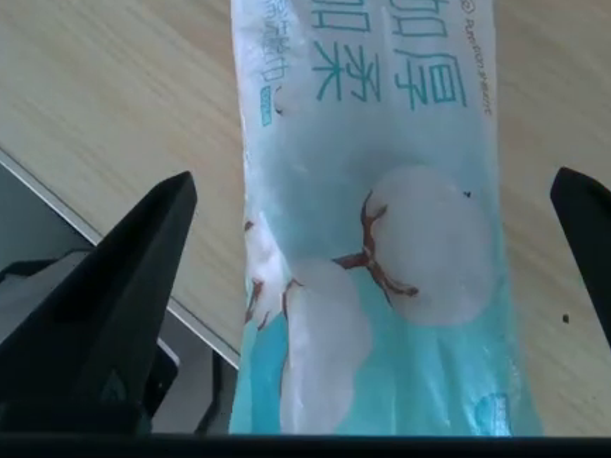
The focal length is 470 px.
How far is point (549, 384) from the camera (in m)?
0.21
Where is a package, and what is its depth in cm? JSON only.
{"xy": [380, 353], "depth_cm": 13.0}
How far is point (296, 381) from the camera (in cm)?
12.7
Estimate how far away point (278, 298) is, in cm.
13.8
